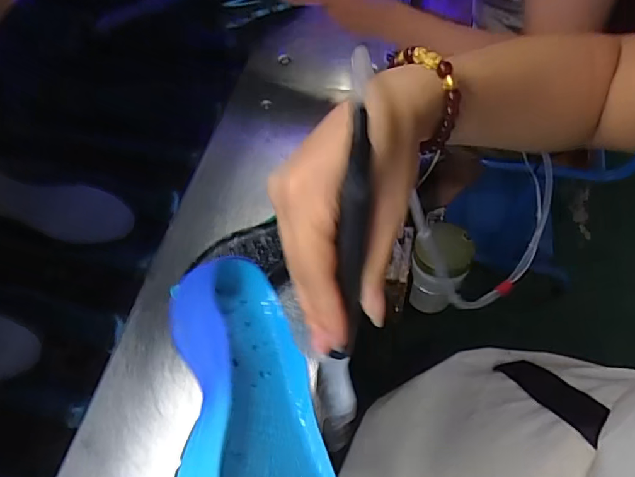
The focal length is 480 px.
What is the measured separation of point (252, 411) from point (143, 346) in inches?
11.14

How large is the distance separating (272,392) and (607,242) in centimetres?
140.2

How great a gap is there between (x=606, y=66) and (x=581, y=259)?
4.197 feet

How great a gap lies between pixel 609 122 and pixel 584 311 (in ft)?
3.451

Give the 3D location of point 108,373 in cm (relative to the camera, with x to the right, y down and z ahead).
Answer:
(-22.1, 14.2, 50.7)

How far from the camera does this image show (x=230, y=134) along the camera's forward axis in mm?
675

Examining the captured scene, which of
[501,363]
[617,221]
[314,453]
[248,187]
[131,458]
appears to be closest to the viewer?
[314,453]

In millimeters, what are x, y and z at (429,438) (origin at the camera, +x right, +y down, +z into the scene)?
(102, 180, 435)

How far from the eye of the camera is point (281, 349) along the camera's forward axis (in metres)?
0.337

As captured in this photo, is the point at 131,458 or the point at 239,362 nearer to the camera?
the point at 239,362

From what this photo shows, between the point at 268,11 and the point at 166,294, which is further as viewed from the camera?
the point at 268,11

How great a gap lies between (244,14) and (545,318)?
1000 millimetres

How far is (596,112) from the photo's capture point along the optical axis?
12.07 inches

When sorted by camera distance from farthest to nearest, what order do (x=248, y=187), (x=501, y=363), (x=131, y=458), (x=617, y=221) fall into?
(x=617, y=221), (x=248, y=187), (x=501, y=363), (x=131, y=458)

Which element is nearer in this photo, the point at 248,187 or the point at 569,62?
the point at 569,62

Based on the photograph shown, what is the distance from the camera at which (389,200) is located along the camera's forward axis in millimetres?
212

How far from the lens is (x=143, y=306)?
0.543 m

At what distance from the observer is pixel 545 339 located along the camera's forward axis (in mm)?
1176

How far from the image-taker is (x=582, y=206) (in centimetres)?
147.1

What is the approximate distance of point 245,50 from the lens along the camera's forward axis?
0.748 metres

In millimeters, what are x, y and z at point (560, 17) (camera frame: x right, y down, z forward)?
(371, -336, 732)

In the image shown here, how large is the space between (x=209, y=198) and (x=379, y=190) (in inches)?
17.45

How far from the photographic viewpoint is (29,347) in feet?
1.749
